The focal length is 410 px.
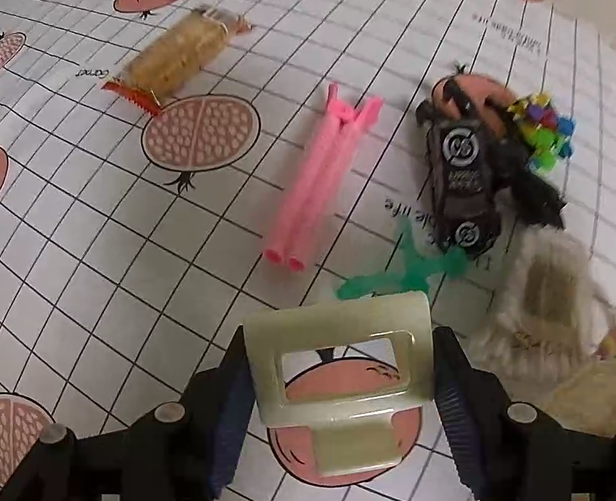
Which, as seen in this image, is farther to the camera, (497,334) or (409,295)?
(497,334)

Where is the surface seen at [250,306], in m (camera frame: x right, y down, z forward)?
(-0.028, 0.027, 0.191)

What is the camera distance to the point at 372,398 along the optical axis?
0.104 m

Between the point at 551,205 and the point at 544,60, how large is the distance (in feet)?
0.545

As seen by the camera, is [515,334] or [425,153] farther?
[425,153]

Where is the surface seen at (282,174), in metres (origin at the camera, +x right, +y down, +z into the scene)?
(-0.014, -0.041, 0.218)

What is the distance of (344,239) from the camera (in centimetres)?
20.5

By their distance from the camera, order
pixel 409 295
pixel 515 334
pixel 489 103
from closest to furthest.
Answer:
pixel 409 295 → pixel 515 334 → pixel 489 103

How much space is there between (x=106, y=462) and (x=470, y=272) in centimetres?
18.6

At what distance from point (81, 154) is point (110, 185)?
0.119 feet

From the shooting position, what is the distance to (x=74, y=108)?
0.235m

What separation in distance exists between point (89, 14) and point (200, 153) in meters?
0.209

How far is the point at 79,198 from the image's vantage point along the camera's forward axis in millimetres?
210

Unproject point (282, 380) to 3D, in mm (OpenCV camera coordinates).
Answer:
(-7, 35, 107)

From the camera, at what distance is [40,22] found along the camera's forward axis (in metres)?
0.276

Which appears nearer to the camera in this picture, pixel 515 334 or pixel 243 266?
pixel 515 334

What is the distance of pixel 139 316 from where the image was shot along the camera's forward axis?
18.8cm

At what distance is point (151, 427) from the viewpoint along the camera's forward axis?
7.7cm

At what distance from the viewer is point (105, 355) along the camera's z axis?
18.0 centimetres

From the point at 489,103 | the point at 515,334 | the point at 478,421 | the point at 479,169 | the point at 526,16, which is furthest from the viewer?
the point at 526,16

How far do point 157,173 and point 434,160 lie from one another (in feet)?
0.498

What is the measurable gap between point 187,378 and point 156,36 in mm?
243

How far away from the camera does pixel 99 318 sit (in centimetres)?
18.6
